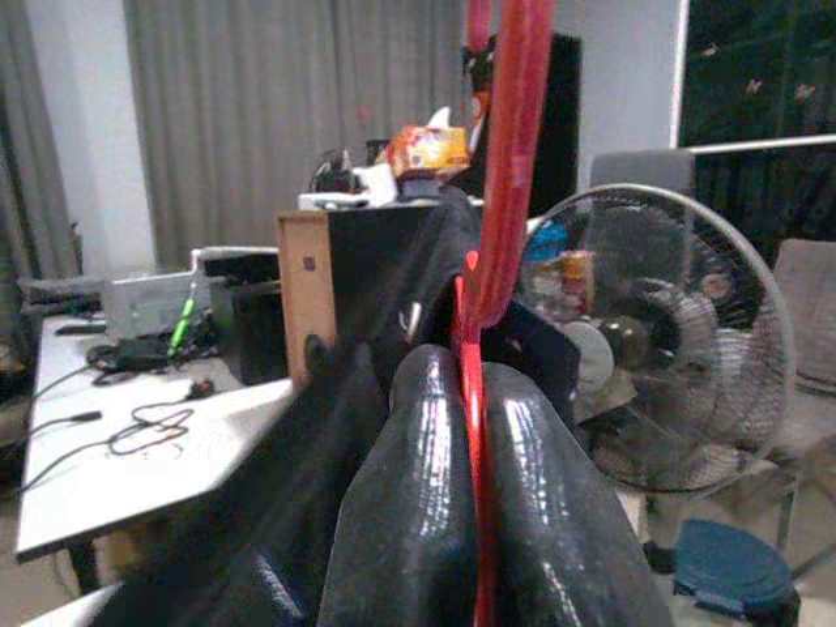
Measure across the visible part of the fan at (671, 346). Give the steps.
Actual span ~ 39.7 cm
Endpoints: (593, 189), (736, 476)
Span in pixels = sqrt((736 - 593)**2 + (476 - 189)**2) = 321 px
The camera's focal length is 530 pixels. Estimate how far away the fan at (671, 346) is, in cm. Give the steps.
Depth = focal length * actual span / span in pixels = 530 * 39.7 / 321 = 65.5 cm
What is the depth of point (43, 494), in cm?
70.3
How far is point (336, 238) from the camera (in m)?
0.79
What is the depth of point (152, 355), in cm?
115.2
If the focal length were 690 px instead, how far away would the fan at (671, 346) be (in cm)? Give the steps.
Depth = focal length * actual span / span in pixels = 690 * 39.7 / 321 = 85.3 cm
